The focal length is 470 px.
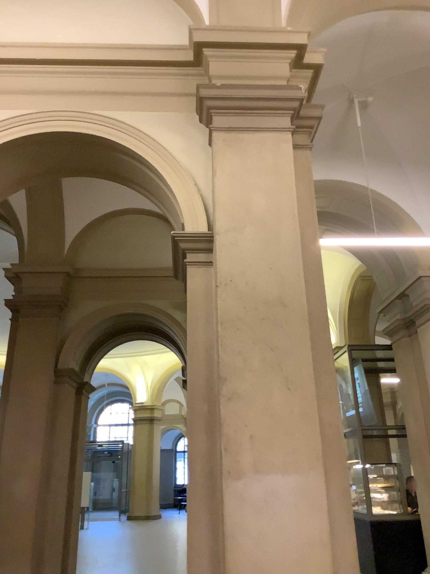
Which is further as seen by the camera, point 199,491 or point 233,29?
point 233,29

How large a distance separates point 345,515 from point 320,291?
1.31 meters

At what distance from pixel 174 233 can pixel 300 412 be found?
1407mm

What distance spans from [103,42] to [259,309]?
2.46 meters

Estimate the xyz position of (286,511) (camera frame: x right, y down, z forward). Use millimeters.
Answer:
(363, 1150, 2361)

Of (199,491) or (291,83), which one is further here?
(291,83)

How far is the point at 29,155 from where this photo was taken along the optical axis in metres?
3.52

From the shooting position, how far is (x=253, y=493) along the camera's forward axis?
7.88 feet

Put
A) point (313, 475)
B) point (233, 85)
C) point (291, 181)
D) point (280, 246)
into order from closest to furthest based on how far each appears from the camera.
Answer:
point (313, 475) < point (280, 246) < point (291, 181) < point (233, 85)

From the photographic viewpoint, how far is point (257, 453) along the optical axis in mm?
2473

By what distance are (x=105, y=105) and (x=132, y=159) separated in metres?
0.48

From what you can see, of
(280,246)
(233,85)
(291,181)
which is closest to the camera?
(280,246)

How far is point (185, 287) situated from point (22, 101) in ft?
6.27

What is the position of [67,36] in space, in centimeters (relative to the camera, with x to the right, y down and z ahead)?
(-116, -194, 374)

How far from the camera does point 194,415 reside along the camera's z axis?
2.68 meters

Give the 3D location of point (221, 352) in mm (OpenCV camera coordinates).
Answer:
(44, 403, 2682)

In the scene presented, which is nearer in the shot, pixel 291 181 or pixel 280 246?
pixel 280 246

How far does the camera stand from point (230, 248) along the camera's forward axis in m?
2.93

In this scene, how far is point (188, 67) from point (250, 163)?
3.41ft

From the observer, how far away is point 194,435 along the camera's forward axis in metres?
2.64

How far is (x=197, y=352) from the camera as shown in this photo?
2799 millimetres

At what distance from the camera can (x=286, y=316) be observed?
9.10 feet

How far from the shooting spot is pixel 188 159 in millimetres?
3369
